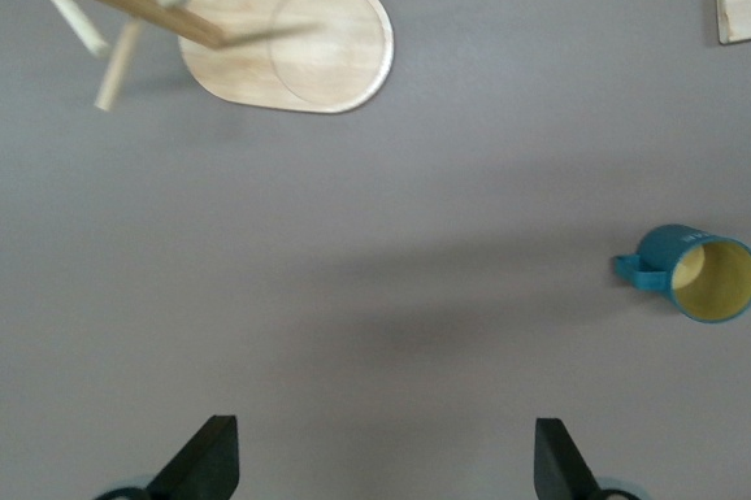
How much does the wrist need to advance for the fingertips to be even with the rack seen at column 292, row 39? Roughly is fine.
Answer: roughly 14 inches
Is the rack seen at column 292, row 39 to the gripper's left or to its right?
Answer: left
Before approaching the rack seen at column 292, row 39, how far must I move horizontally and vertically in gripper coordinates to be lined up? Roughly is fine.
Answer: 5 inches left / 9 inches up
